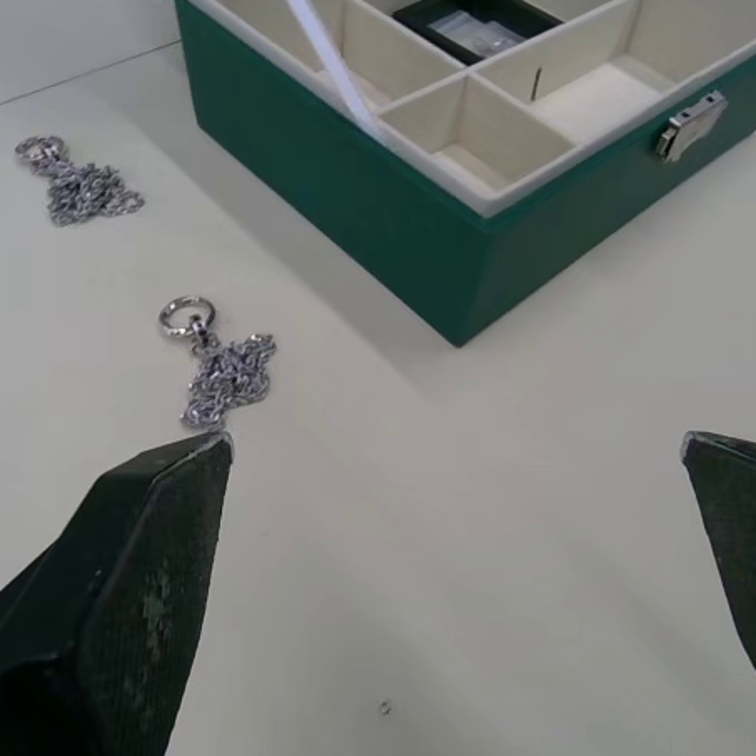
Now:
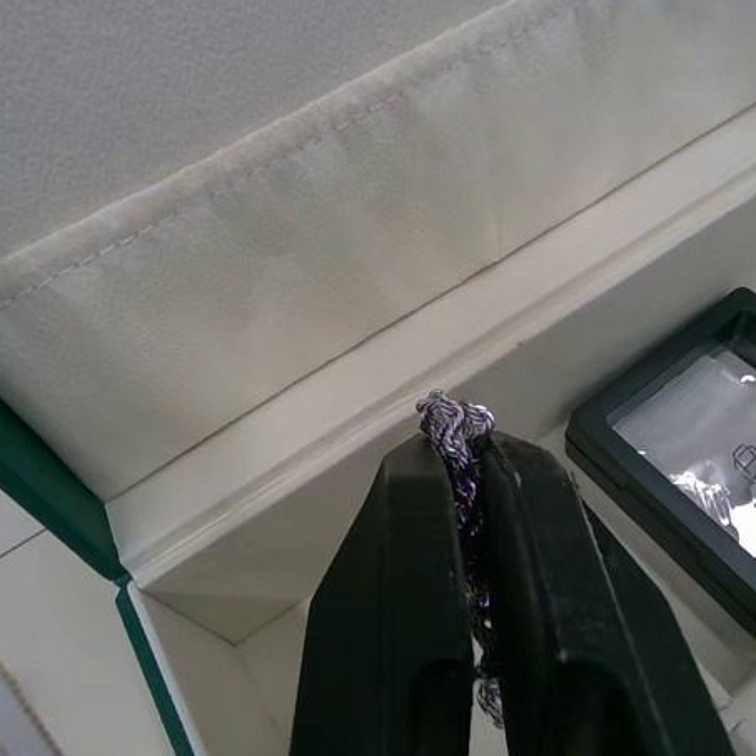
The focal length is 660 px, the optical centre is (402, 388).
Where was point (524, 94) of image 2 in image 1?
out of view
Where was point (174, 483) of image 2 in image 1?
out of view
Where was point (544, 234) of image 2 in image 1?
out of view
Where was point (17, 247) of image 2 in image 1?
out of view
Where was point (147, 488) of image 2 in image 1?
out of view
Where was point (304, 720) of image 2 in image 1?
on the gripper
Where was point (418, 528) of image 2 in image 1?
on the gripper
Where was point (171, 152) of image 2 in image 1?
out of view
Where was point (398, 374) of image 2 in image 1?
out of view
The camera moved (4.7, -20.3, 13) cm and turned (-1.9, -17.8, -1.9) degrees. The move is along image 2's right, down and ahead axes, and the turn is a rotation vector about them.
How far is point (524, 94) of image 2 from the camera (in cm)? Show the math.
Match in image 1: out of view, so can't triangulate
Depth by eye ≈ 13.4 cm
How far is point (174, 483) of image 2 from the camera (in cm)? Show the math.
Match in image 1: out of view, so can't triangulate
Depth by eye ≈ 13.8 cm
